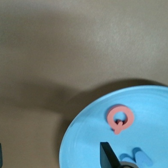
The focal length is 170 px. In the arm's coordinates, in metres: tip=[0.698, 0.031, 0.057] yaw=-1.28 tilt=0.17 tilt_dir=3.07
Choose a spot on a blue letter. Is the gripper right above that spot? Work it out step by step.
Blue letter: at (143, 158)
Spot straight below the gripper: (56, 117)
Offset right in the image ≈ 0.116 m
Offset up in the image ≈ -0.055 m
Image right, in the arm's axes = (cos(yaw), sin(yaw)) = (cos(-1.28), sin(-1.28)) = (0.287, -0.958)
Image up, in the arm's axes = (-sin(yaw), cos(yaw)) = (0.958, 0.287)
Move = offset right × image right + offset up × image up = 0.116 × (0.287, -0.958) + (-0.055) × (0.958, 0.287) = (-0.019, -0.127) m
Target = tip + move = (0.698, 0.031) + (-0.019, -0.127) = (0.679, -0.096) m
Distance to move = √((-0.019)² + (-0.127)²) = 0.128 m
Lined up (within 0.02 m)? 0.128 ≥ 0.02, so no
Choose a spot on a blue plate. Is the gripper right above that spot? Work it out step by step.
Blue plate: at (164, 108)
Spot straight below the gripper: (56, 117)
Offset right in the image ≈ 0.134 m
Offset up in the image ≈ 0.016 m
Image right, in the arm's axes = (cos(yaw), sin(yaw)) = (cos(-1.28), sin(-1.28)) = (0.287, -0.958)
Image up, in the arm's axes = (-sin(yaw), cos(yaw)) = (0.958, 0.287)
Move = offset right × image right + offset up × image up = 0.134 × (0.287, -0.958) + 0.016 × (0.958, 0.287) = (0.054, -0.124) m
Target = tip + move = (0.698, 0.031) + (0.054, -0.124) = (0.752, -0.093) m
Distance to move = √(0.054² + (-0.124)²) = 0.135 m
Lined up (within 0.02 m)? 0.135 ≥ 0.02, so no
